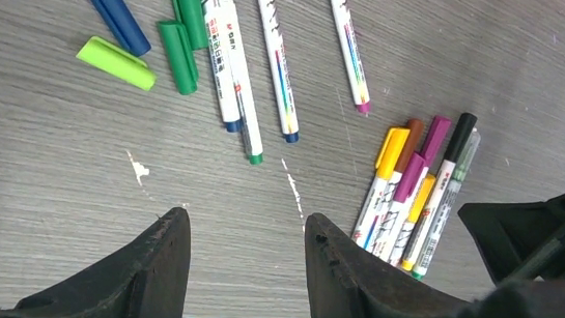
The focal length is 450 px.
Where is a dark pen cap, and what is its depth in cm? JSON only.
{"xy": [468, 119], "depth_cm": 36.2}
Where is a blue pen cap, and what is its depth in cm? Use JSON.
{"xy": [111, 6], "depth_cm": 22.4}
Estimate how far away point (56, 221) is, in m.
0.26
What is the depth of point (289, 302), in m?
0.35
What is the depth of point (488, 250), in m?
0.32
